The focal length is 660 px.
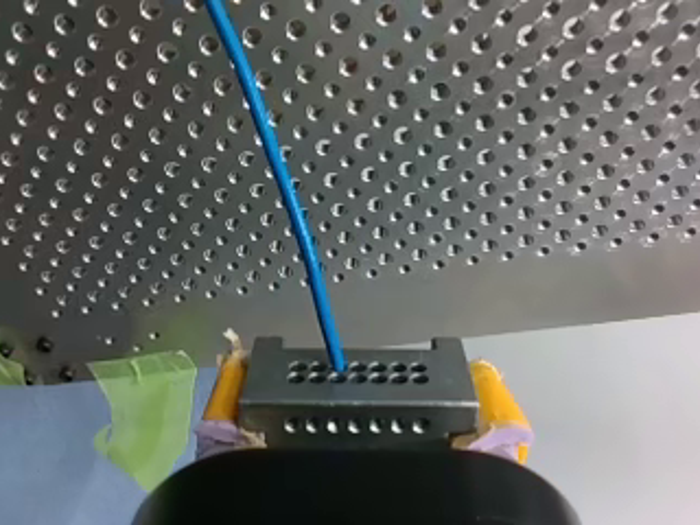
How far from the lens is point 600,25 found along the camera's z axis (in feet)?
0.962

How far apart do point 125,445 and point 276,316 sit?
142 millimetres

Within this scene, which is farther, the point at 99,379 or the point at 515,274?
the point at 99,379

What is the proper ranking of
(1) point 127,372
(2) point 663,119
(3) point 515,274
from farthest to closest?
(1) point 127,372 → (3) point 515,274 → (2) point 663,119

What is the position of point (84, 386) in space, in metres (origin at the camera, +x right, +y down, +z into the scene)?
(-0.202, 0.094, 0.501)

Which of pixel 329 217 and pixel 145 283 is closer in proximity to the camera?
pixel 329 217

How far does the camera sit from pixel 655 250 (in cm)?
37.9

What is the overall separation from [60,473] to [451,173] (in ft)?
1.542

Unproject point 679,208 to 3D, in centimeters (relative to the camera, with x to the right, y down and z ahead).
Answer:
(17.8, -2.9, 35.9)

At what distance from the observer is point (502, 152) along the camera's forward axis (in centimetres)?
33.6

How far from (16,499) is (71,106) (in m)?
0.439

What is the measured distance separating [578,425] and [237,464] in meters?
0.492

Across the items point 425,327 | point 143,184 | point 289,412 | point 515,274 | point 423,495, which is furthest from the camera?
point 425,327

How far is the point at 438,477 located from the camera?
85 mm

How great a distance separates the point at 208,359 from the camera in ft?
1.466

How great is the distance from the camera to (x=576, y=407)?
20.03 inches

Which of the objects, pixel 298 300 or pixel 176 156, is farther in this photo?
pixel 298 300

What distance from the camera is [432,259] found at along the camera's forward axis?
0.384 metres

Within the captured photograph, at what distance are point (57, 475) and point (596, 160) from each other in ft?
1.739

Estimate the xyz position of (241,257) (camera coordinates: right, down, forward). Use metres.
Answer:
(-0.063, -0.003, 0.384)

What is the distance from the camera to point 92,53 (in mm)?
303

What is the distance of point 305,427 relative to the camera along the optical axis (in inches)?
4.31

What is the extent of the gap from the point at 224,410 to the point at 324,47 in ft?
0.745
